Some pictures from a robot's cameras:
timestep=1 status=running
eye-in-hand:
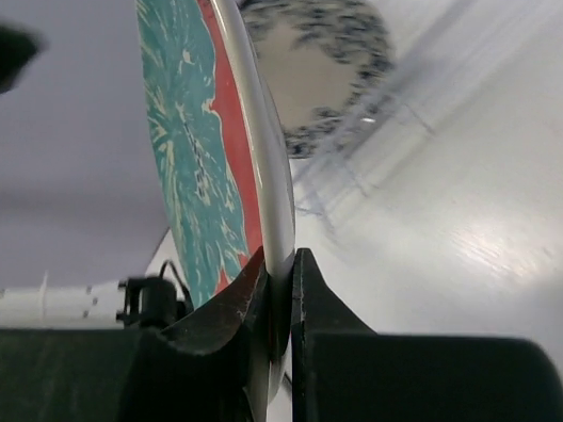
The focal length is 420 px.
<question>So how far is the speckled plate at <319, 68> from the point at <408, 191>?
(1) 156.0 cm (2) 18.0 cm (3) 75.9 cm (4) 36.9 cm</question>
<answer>(2)</answer>
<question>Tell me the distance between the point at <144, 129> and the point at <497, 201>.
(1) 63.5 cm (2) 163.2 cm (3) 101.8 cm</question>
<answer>(1)</answer>
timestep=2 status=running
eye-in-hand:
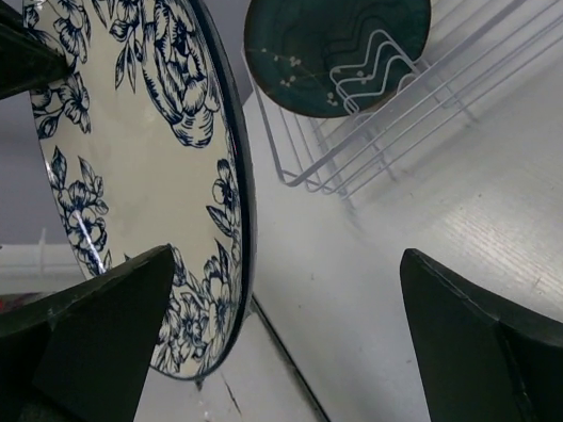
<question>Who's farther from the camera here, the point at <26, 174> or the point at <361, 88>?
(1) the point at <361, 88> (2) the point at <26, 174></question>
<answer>(2)</answer>
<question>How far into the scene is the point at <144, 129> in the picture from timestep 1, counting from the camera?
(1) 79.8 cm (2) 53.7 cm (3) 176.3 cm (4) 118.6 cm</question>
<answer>(1)</answer>
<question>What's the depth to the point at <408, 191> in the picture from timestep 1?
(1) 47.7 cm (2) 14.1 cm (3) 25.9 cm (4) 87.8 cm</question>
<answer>(1)</answer>
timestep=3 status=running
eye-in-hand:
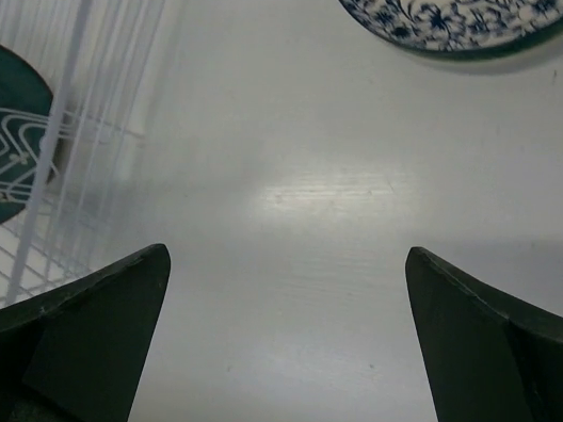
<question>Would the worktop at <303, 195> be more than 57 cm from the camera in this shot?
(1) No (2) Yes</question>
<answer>(1)</answer>
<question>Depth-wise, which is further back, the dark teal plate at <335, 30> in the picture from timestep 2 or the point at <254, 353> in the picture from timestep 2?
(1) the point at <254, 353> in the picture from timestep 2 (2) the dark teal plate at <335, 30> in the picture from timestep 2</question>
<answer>(1)</answer>
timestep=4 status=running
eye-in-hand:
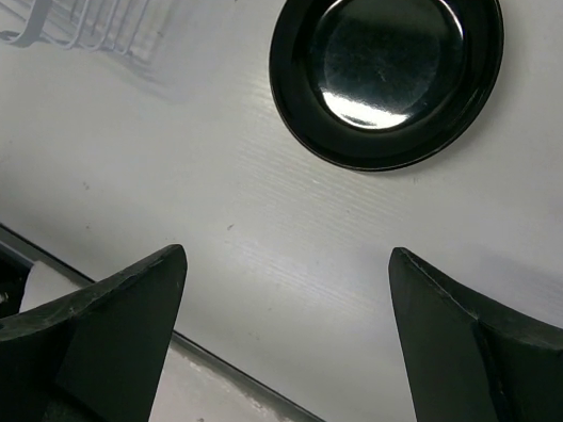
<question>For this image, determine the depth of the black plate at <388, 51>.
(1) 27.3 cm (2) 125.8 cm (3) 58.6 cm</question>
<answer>(1)</answer>
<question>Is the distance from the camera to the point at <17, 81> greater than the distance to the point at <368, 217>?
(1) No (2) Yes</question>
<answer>(2)</answer>
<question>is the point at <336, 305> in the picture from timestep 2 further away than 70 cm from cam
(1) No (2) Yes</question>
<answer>(1)</answer>
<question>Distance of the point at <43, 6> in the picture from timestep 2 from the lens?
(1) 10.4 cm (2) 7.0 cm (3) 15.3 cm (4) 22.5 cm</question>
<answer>(4)</answer>
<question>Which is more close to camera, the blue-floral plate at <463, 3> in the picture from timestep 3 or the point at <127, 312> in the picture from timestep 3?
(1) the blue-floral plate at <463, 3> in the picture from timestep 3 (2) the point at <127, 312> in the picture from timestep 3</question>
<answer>(2)</answer>
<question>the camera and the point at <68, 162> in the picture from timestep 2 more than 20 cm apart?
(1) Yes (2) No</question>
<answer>(1)</answer>
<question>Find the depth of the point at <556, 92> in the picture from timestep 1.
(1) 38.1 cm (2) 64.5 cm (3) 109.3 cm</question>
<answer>(1)</answer>
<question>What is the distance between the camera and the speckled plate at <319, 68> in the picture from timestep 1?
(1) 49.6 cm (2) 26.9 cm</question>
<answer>(1)</answer>
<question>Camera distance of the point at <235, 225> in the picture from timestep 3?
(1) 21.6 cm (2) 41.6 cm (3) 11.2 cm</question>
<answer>(2)</answer>
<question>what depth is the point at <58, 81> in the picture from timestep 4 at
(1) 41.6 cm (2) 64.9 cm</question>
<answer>(1)</answer>
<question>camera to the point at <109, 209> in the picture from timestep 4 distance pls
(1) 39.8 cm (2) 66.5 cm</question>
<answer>(1)</answer>
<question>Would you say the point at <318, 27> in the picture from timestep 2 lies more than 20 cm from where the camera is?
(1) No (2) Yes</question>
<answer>(2)</answer>
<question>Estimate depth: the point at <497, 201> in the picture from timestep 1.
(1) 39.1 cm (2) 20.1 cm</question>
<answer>(1)</answer>
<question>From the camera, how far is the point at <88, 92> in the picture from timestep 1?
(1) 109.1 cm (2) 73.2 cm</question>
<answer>(2)</answer>
